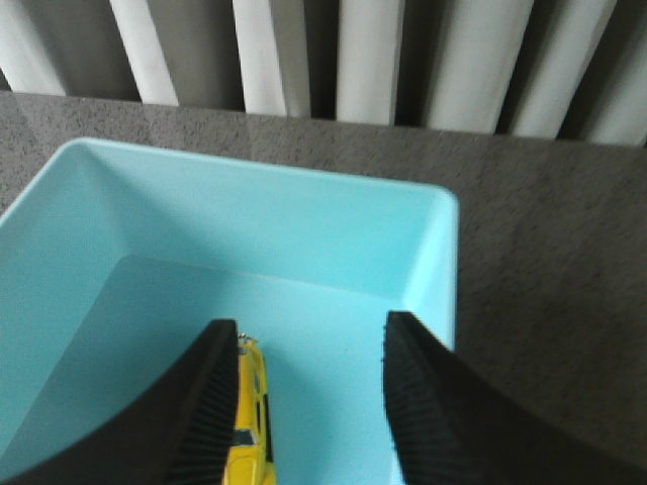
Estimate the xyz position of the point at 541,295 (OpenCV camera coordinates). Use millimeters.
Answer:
(166, 58, 382)

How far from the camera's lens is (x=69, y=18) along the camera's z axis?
1.655 feet

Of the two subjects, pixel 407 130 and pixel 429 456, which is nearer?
pixel 429 456

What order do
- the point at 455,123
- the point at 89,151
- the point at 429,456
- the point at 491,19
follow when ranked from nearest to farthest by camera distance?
the point at 429,456 < the point at 89,151 < the point at 491,19 < the point at 455,123

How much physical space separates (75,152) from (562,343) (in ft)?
1.17

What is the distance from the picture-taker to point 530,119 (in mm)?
487

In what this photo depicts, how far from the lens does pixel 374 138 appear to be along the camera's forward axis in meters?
0.51

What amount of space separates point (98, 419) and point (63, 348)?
2.33 inches

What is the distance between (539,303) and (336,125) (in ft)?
0.86

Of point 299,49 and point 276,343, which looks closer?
point 276,343

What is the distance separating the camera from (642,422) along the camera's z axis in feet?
1.04

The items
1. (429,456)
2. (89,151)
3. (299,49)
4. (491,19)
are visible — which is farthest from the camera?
(299,49)

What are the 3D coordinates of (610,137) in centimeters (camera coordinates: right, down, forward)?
(27.7, -8.0, 48.5)

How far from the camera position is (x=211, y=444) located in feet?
0.28

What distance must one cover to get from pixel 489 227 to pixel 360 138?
160 millimetres

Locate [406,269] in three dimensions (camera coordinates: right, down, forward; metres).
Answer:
(0.056, 0.034, 0.338)

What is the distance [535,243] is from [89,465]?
1.342ft

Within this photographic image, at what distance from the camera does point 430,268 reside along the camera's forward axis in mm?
306

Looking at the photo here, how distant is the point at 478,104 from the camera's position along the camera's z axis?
0.48 meters

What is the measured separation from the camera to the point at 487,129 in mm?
506

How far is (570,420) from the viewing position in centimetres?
31.9

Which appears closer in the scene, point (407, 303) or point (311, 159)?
point (407, 303)

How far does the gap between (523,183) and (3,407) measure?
43.6 cm
